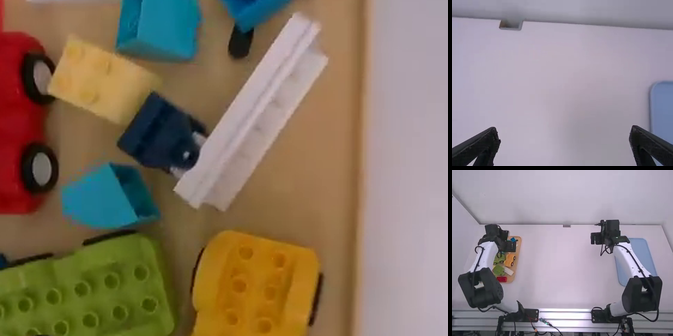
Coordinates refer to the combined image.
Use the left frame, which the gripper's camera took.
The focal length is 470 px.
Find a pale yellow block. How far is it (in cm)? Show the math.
Location: (103, 81)
Edge pixels: (91, 113), (117, 54)
Size in the image = sqrt((117 - 91)^2 + (113 - 54)^2) = 64 px
True size: about 3.2 cm
Depth = focal length * true size / size in the image = 470 * 3.2 / 64 = 23.5 cm
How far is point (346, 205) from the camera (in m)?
0.242
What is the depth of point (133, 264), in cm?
23.2
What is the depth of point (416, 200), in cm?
24.0
